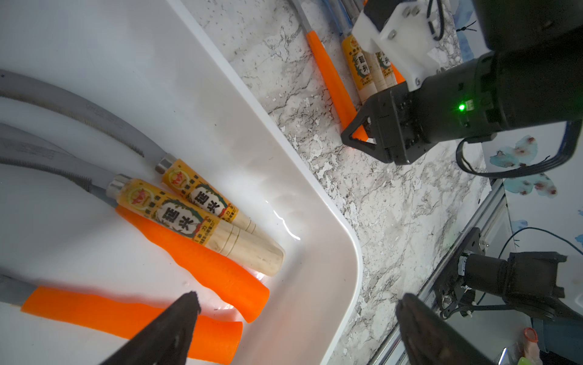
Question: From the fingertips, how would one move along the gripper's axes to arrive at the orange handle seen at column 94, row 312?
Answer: Estimate: 14.1 cm left, 5.2 cm down and 2.8 cm forward.

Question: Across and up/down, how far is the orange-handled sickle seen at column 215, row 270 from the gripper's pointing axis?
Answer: Aligning the claw with the orange-handled sickle seen at column 215, row 270 in the gripper's own frame takes 6.7 cm left and 5.4 cm down.

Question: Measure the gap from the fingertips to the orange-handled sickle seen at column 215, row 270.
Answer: About 10.8 cm straight-line.

